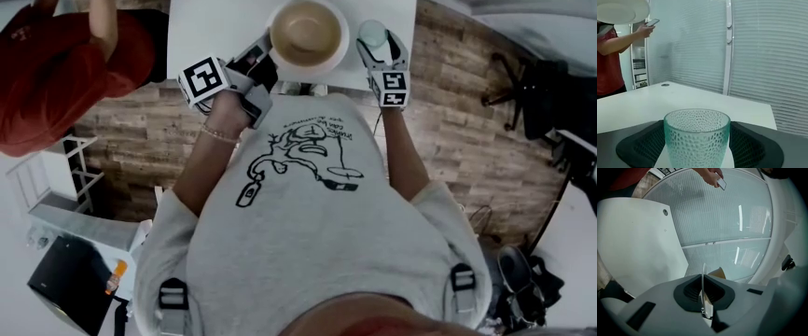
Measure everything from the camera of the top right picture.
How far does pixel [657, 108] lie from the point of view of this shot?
Roughly 359 mm
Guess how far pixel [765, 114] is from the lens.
Roughly 323 mm
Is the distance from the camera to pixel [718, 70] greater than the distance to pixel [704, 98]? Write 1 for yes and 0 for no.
1
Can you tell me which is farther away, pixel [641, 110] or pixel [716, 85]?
Pixel [716, 85]
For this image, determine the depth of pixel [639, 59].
Roughly 1974 mm
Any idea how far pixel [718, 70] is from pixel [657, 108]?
Roughly 447 mm
